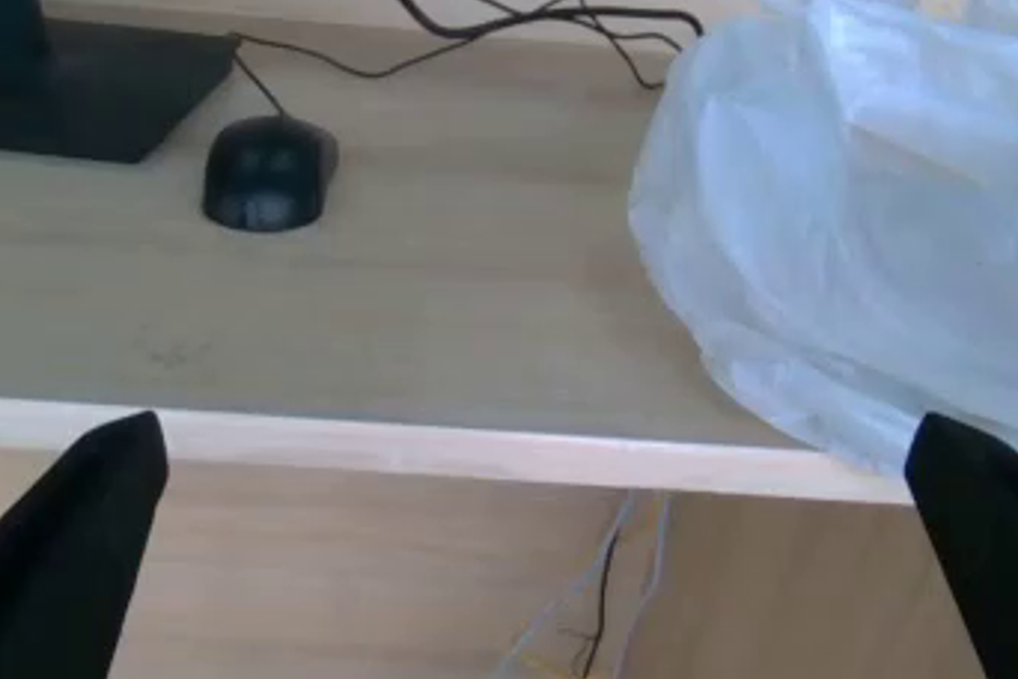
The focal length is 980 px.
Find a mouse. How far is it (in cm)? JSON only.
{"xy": [269, 177], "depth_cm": 39.0}
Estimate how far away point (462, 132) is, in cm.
51.3
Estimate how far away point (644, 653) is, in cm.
89.5
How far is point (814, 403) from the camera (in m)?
0.282
